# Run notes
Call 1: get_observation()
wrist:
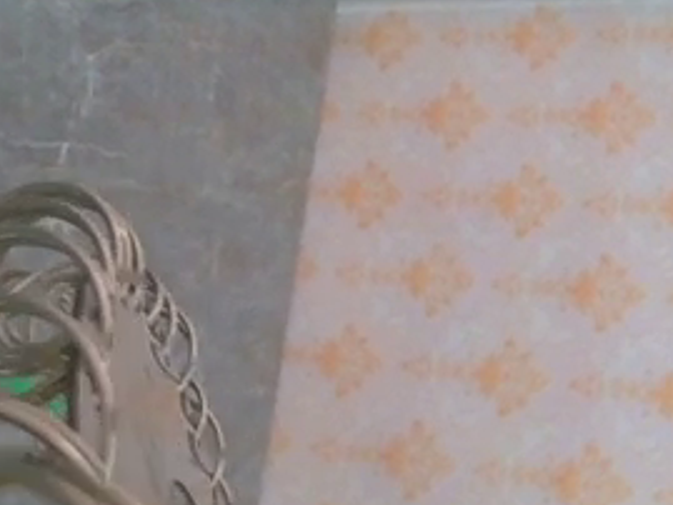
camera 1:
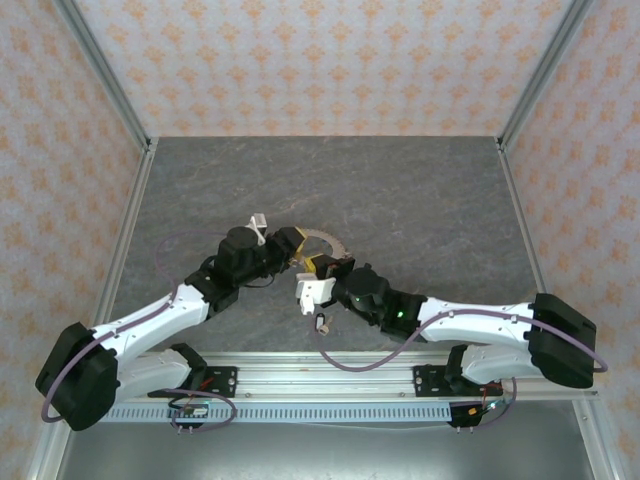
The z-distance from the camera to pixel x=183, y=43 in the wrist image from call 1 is 51.8 cm.
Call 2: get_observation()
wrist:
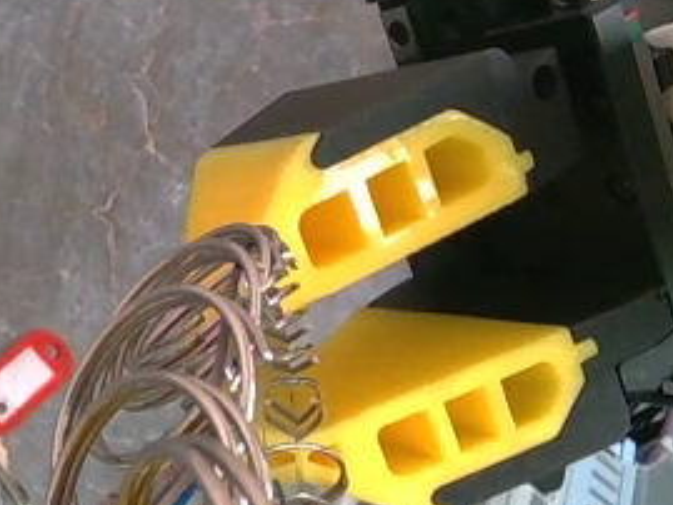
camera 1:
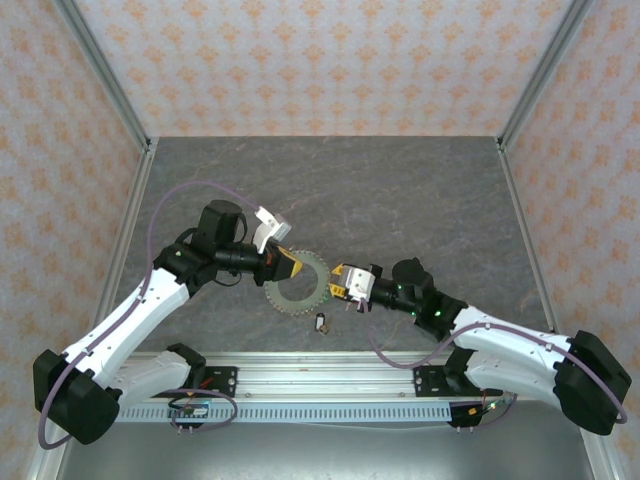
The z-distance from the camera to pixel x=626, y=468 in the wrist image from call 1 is 72.5 cm.
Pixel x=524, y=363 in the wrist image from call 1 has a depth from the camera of 76.3 cm.
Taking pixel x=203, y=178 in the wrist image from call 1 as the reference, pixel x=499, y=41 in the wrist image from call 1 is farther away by 29.3 cm.
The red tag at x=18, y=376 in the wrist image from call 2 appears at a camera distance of 32.9 cm.
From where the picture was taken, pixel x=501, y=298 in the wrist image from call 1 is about 78.2 cm away.
